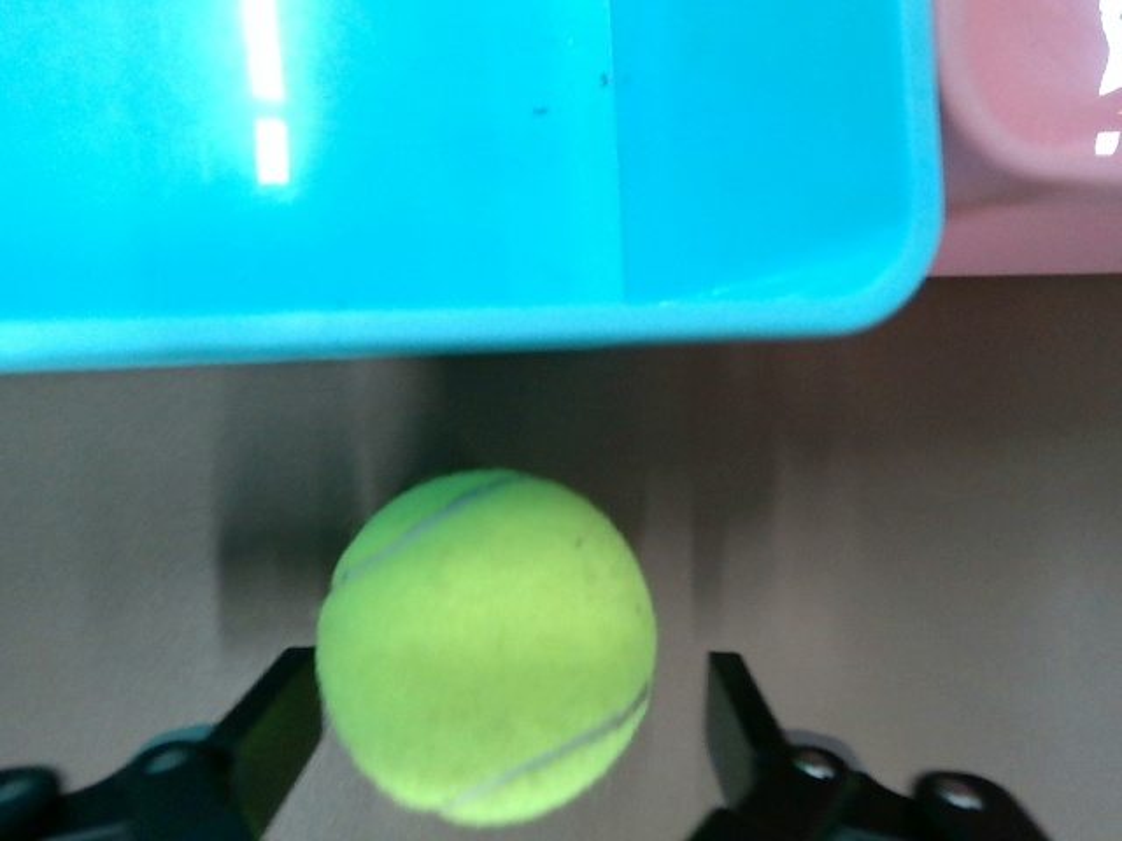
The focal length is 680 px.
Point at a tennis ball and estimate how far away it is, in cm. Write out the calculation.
Location: (484, 652)
Edges: (328, 596), (647, 698)
Size in the image = √((647 − 328)² + (698 − 596)²) = 335 px
True size ≈ 6.1 cm
Distance from the camera = focal length × true size / size in the image = 680 × 6.1 / 335 = 12.4 cm
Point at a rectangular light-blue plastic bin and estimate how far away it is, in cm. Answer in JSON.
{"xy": [242, 179], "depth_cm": 16.4}
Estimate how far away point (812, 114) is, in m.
0.090
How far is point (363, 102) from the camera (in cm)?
16.9
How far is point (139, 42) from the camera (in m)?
0.161
